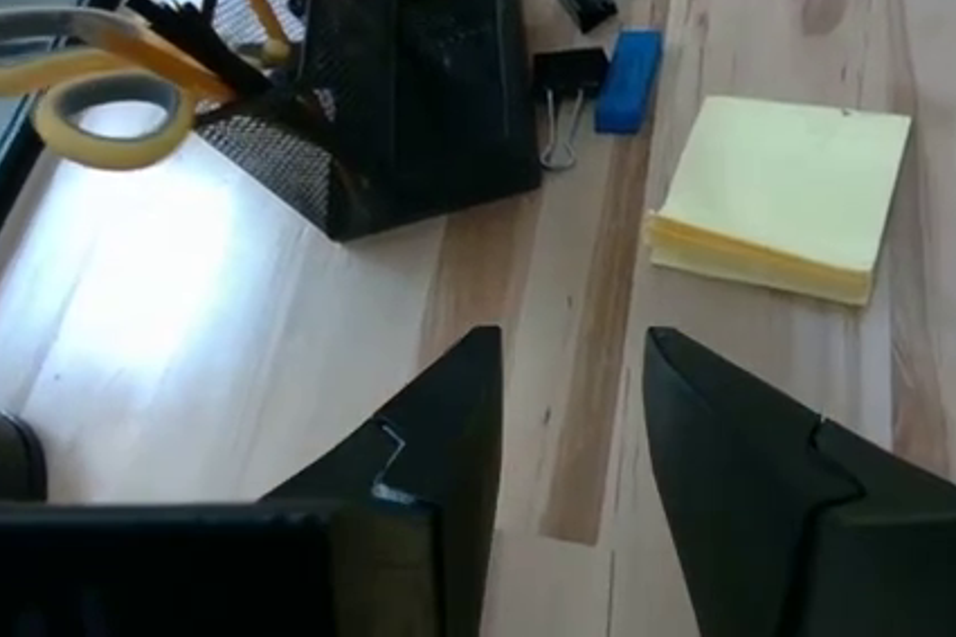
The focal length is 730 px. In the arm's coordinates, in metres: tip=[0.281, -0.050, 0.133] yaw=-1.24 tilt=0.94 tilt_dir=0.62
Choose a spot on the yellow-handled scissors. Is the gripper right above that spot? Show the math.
Yellow-handled scissors: pixel (133, 70)
Spot straight below the gripper: (728, 522)
Offset right in the picture ≈ -0.148 m
Offset up in the picture ≈ 0.125 m
Picture right, in the arm's axes = (cos(yaw), sin(yaw)) = (cos(-1.24), sin(-1.24)) = (0.325, -0.946)
Picture up, in the arm's axes = (-sin(yaw), cos(yaw)) = (0.946, 0.325)
Move = offset right × picture right + offset up × picture up = -0.148 × (0.325, -0.946) + 0.125 × (0.946, 0.325) = (0.070, 0.181) m
New position = tip + move = (0.281, -0.050) + (0.070, 0.181) = (0.351, 0.131) m
Length of the move = √(0.070² + 0.181²) = 0.194 m
Lined up (within 0.02 m)? 0.194 ≥ 0.02, so no
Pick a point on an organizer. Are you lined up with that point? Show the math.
Organizer: pixel (403, 21)
Spot straight below the gripper: (728, 522)
Offset right in the picture ≈ -0.116 m
Offset up in the picture ≈ 0.232 m
Picture right, in the arm's axes = (cos(yaw), sin(yaw)) = (cos(-1.24), sin(-1.24)) = (0.325, -0.946)
Picture up, in the arm's axes = (-sin(yaw), cos(yaw)) = (0.946, 0.325)
Move = offset right × picture right + offset up × picture up = -0.116 × (0.325, -0.946) + 0.232 × (0.946, 0.325) = (0.182, 0.185) m
New position = tip + move = (0.281, -0.050) + (0.182, 0.185) = (0.463, 0.135) m
Length of the move = √(0.182² + 0.185²) = 0.260 m
Lined up (within 0.02 m)? 0.260 ≥ 0.02, so no
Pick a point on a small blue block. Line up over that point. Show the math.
Small blue block: pixel (633, 75)
Spot straight below the gripper: (728, 522)
Offset right in the picture ≈ -0.013 m
Offset up in the picture ≈ 0.182 m
Picture right, in the arm's axes = (cos(yaw), sin(yaw)) = (cos(-1.24), sin(-1.24)) = (0.325, -0.946)
Picture up, in the arm's axes = (-sin(yaw), cos(yaw)) = (0.946, 0.325)
Move = offset right × picture right + offset up × picture up = -0.013 × (0.325, -0.946) + 0.182 × (0.946, 0.325) = (0.168, 0.071) m
New position = tip + move = (0.281, -0.050) + (0.168, 0.071) = (0.449, 0.021) m
Length of the move = √(0.168² + 0.071²) = 0.182 m
Lined up already (within 0.02 m)? 0.182 ≥ 0.02, so no
